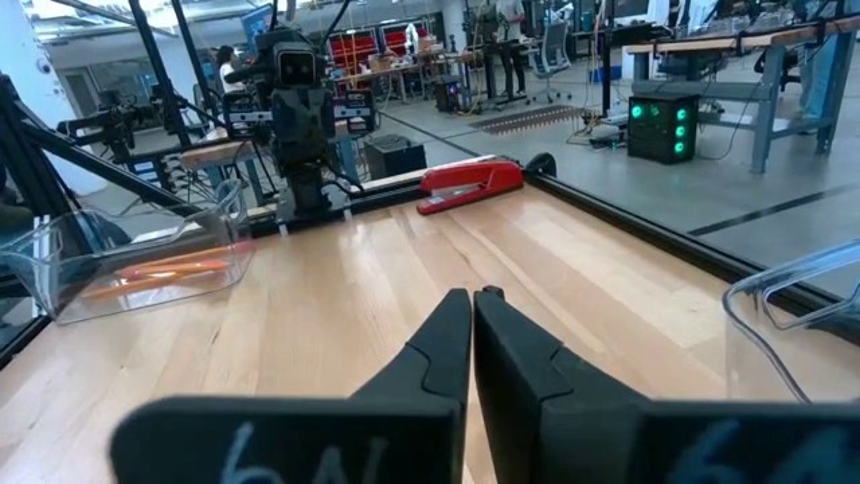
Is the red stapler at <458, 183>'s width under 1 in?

nope

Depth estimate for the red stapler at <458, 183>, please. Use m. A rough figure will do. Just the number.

0.70

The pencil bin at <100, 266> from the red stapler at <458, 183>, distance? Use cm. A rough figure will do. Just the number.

56

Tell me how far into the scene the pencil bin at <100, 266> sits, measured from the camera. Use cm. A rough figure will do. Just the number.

65

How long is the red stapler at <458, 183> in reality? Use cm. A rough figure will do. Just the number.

16

